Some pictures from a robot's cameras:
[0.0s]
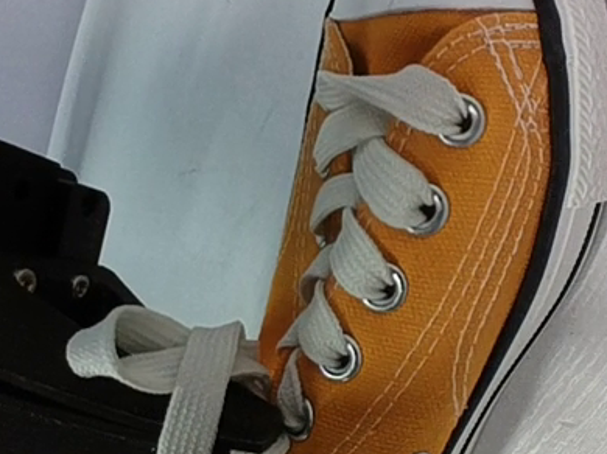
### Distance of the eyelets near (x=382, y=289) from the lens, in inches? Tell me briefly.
The camera is 3.9in from the eyelets near (x=382, y=289).

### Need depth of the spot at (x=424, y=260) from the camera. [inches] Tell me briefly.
3.8in or so.

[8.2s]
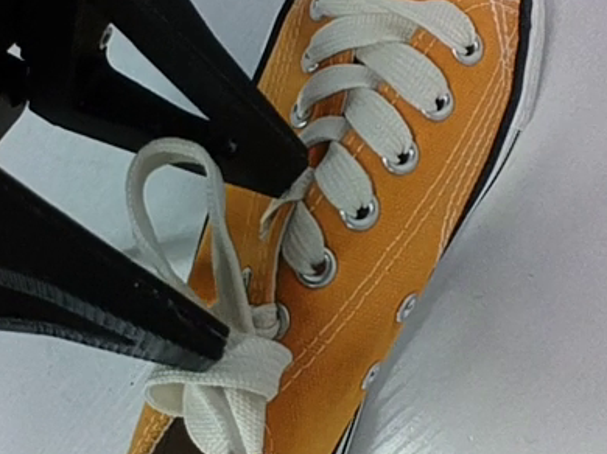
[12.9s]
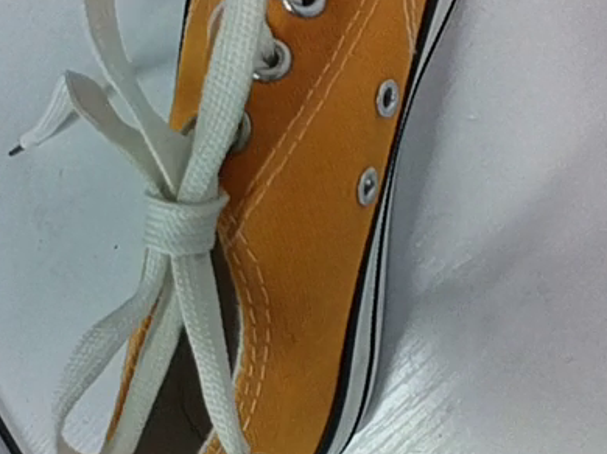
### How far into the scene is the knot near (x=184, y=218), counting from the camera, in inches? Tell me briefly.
The camera is 3.6in from the knot near (x=184, y=218).

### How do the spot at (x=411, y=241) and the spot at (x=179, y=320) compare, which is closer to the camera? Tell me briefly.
It's the spot at (x=179, y=320).

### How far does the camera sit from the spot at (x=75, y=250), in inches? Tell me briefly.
About 8.5in.

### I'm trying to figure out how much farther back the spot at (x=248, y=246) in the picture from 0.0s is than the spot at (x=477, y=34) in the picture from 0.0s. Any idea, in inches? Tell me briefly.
by 5.3in

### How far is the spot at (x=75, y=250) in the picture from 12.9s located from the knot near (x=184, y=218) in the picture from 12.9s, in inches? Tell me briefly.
About 5.8in apart.

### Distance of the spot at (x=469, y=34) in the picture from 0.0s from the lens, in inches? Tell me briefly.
Its depth is about 3.6in.

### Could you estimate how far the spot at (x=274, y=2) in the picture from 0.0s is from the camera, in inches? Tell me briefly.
8.7in or so.

